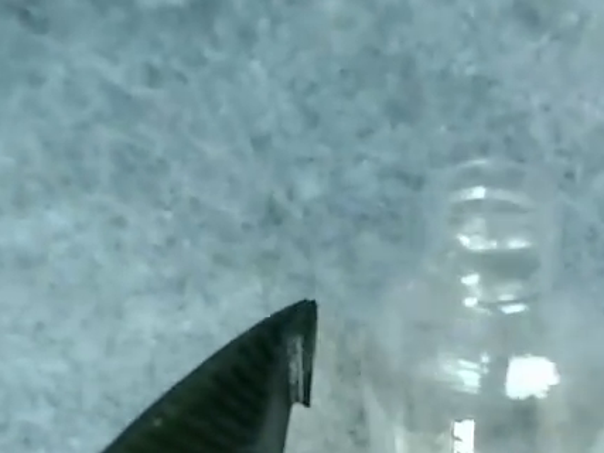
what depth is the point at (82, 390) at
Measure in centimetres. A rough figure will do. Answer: The point at (82, 390) sits 15 centimetres from the camera.
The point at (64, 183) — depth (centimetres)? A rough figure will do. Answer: The camera sees the point at (64, 183) at a depth of 13 centimetres.
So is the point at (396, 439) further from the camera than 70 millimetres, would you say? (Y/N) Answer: Y.
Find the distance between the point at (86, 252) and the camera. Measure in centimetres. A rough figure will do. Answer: Relative to the camera, the point at (86, 252) sits at a depth of 13 centimetres.
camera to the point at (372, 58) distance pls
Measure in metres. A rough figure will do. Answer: Seen from the camera, the point at (372, 58) lies at a depth of 0.10 metres.
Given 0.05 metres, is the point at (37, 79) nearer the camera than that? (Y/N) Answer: N.
